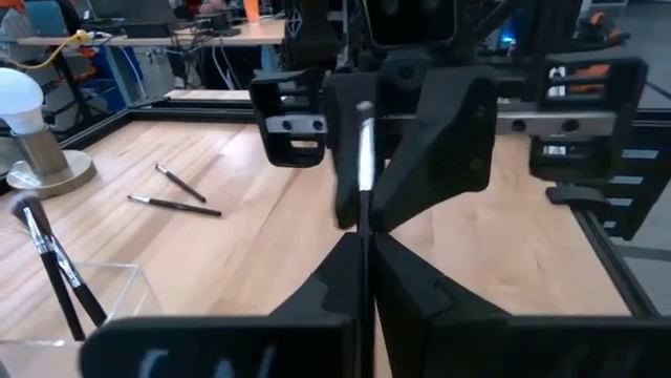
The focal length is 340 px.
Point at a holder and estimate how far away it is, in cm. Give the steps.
Location: (55, 171)
Edges: (48, 196), (56, 140)
Apparent size = √((56 − 48)² + (196 − 140)²) = 57 px
Actual size ≈ 7.6 cm
Depth = focal length × actual size / apparent size = 340 × 7.6 / 57 = 45.3 cm
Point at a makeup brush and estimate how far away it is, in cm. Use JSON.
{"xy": [91, 306], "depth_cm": 21.8}
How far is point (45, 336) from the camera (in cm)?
27.5
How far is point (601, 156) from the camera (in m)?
0.15
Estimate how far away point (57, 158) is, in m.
0.46
